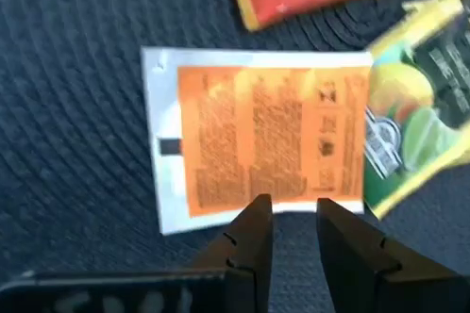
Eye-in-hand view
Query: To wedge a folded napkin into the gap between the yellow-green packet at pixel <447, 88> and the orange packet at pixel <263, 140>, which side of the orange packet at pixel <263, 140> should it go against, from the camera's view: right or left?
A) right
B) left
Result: A) right
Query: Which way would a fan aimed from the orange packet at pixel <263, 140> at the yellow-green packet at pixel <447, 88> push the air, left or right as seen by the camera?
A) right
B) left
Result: A) right
